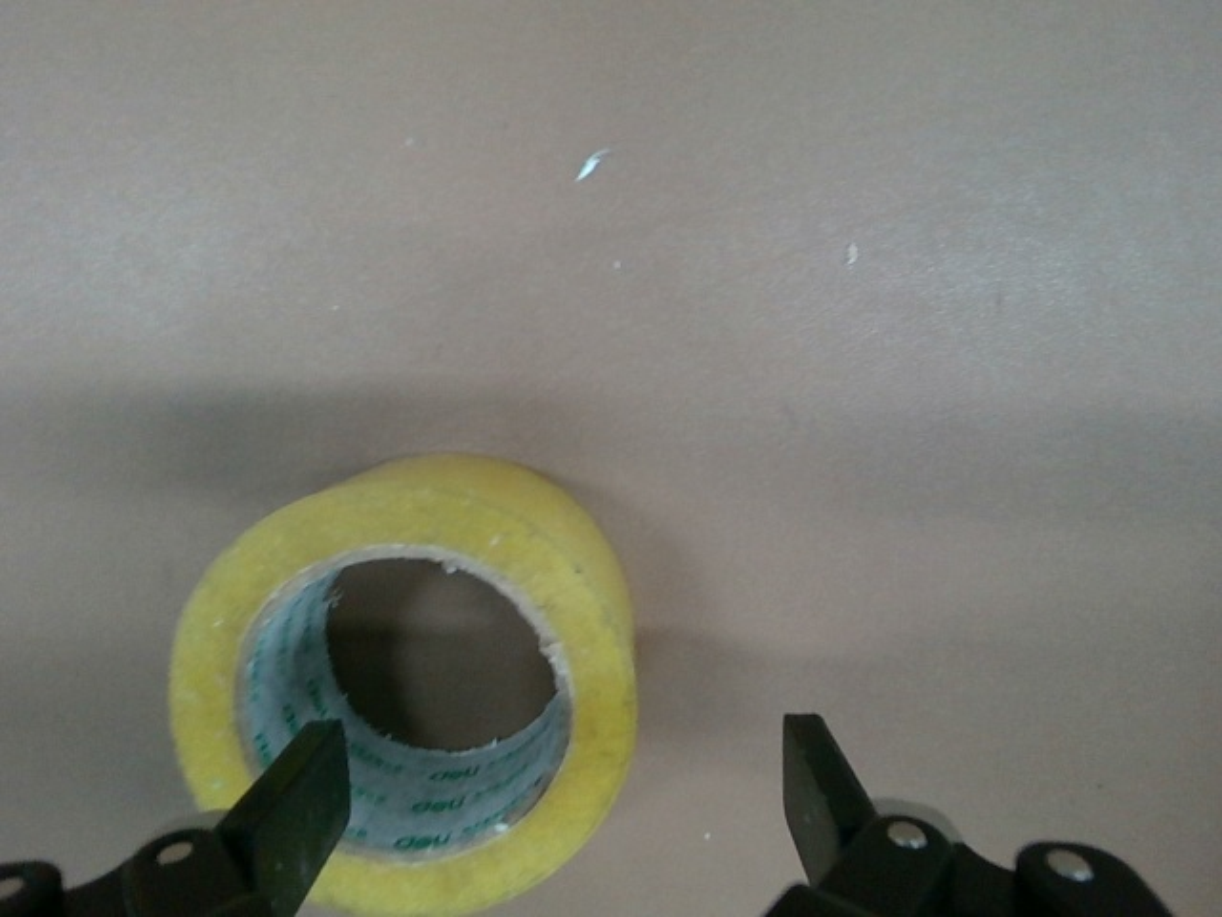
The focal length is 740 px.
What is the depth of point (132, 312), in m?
0.206
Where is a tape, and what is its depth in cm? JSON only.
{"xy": [455, 831], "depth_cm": 18.5}
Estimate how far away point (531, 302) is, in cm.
19.9
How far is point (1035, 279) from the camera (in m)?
0.192
